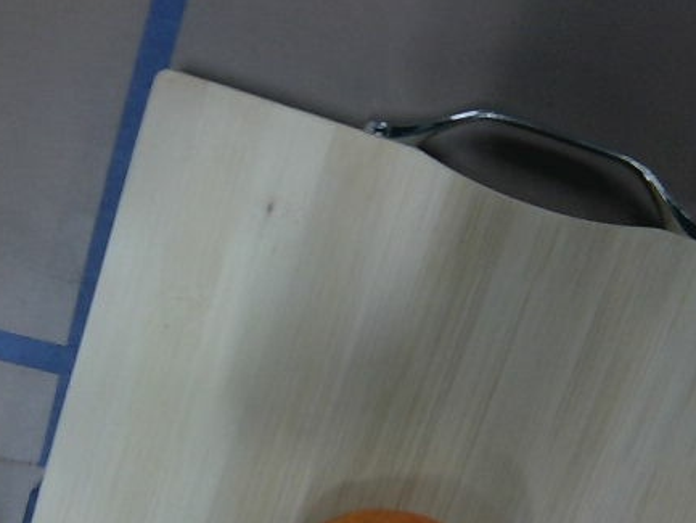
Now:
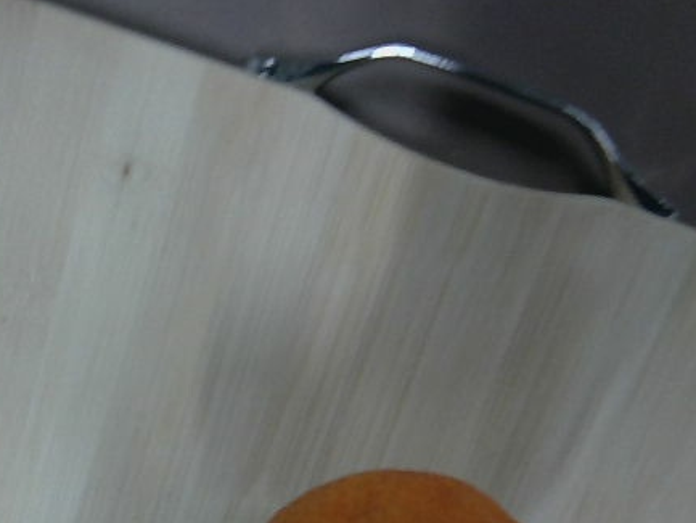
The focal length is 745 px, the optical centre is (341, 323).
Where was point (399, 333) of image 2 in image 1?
[487, 341]
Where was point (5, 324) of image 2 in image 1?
[169, 332]
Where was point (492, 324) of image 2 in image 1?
[565, 333]
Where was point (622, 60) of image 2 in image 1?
[669, 116]
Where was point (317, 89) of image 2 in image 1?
[420, 144]
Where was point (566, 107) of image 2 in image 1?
[623, 155]
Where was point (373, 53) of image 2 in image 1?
[464, 116]
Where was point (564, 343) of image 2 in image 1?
[627, 350]
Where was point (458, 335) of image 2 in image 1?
[537, 343]
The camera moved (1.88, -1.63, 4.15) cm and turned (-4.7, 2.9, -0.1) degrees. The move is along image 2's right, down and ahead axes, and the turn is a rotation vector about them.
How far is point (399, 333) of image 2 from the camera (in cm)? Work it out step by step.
Same point in image 1: (487, 341)
Lens distortion: small
With the camera's turn undone = (487, 341) rotated by (4.7, -2.9, 0.1) degrees = (448, 280)
Shift in y = 280 - 333 = -53 px
Pixels from centre = 280 - 323 = -43 px
Depth = (focal length × move down - pixels from centre × move ahead) / shift = (745 × (-1.63) - (-43) × 4.15) / (-53) = (-1214.35 - (-178.45)) / (-53) = -1035.9 / (-53) = 19.5 cm
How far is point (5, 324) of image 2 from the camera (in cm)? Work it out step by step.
Same point in image 1: (169, 332)
Lens distortion: small
With the camera's turn undone = (169, 332) rotated by (4.7, -2.9, 0.1) degrees = (128, 270)
Shift in x = 128 - 5 = 123 px
Pixels from centre = 128 - 341 = -213 px
Depth = (focal length × move right - pixels from centre × move ahead) / shift = (745 × 1.88 - (-213) × 4.15) / 123 = (1400.6 - (-883.95)) / 123 = 2284.55 / 123 = 18.6 cm
